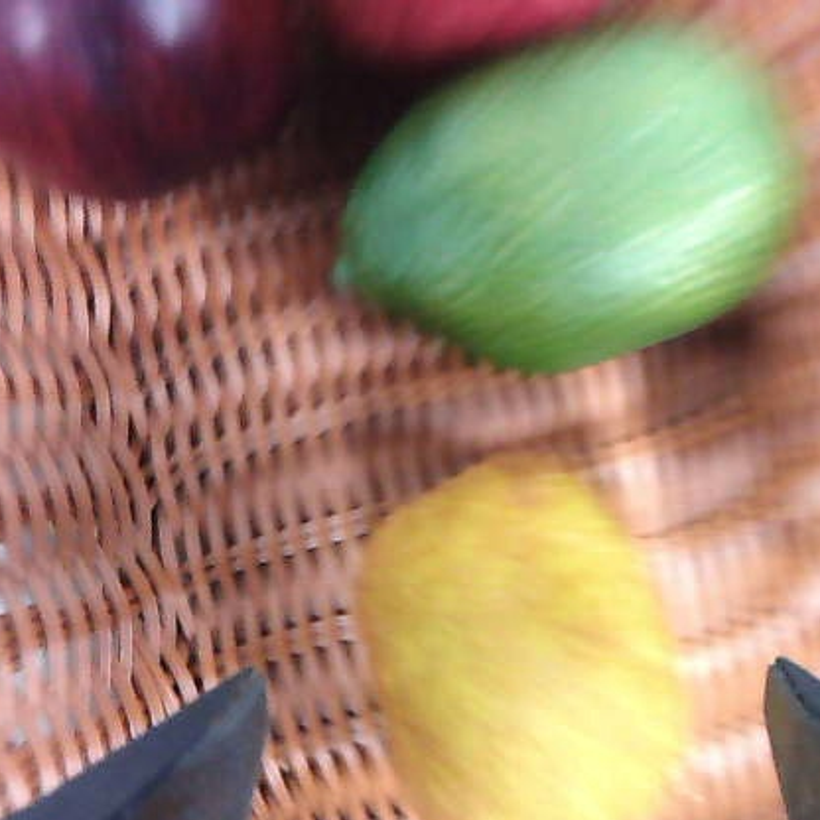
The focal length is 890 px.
Vertical misalignment, gripper frame, to the red apple @ (117, 97): how much and which way?
Options: up: 77 millimeters | down: 77 millimeters
up: 77 millimeters
Vertical misalignment, gripper frame, to the green fruit @ (590, 196): how much and which way?
Options: down: 62 millimeters | up: 62 millimeters
up: 62 millimeters
Looking at the gripper, is the green fruit @ (590, 196) off to its left or its right?
Options: right | left
right
how far do the fingers have to go forward to get to the green fruit @ (590, 196)
Options: 30 millimeters | 50 millimeters
50 millimeters
How far does the TCP still need to travel forward to reach the level of the red apple @ (117, 97)?
Options: 11 millimeters | 24 millimeters | 52 millimeters
52 millimeters
Is the red apple @ (117, 97) found on the right side of the jaws from the camera's view?
Options: Yes | No
No
